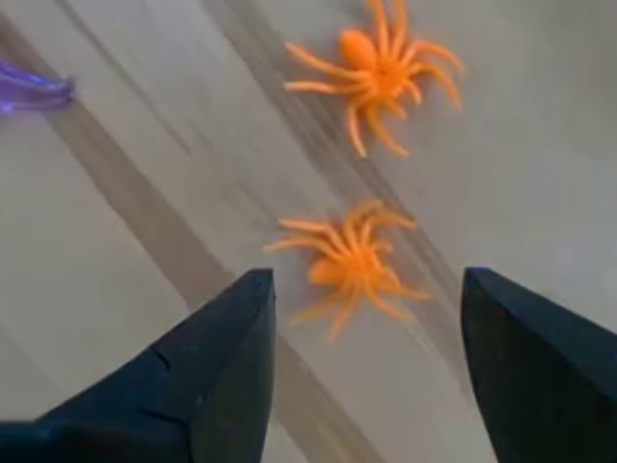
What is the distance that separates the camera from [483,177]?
0.127m

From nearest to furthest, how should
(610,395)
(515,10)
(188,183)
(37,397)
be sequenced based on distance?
(610,395) < (515,10) < (188,183) < (37,397)

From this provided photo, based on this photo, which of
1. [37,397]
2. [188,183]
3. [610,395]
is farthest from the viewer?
[37,397]

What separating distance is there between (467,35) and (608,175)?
1.62 inches

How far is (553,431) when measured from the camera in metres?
0.075

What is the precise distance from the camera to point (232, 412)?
0.075 m

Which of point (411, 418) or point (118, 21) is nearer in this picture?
point (118, 21)

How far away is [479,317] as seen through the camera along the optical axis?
0.098 meters

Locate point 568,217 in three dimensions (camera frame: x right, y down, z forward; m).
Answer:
(0.055, -0.003, 0.128)

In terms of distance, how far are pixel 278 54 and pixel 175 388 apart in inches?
3.05

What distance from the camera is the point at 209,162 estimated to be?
0.435 feet

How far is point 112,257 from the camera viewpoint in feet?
0.472

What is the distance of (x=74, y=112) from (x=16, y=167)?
20 mm

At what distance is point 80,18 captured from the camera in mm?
124

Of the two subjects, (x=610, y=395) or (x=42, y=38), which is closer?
(x=610, y=395)

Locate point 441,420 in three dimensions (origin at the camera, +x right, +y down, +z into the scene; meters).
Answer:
(0.032, 0.045, 0.150)

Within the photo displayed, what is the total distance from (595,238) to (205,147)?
3.34 inches

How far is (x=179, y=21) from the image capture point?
0.401ft

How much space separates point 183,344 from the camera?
0.076 meters

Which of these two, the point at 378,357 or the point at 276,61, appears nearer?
the point at 276,61

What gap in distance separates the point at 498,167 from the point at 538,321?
0.050 meters

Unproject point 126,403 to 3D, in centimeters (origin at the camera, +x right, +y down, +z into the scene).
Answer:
(-1.8, 1.7, 6.2)
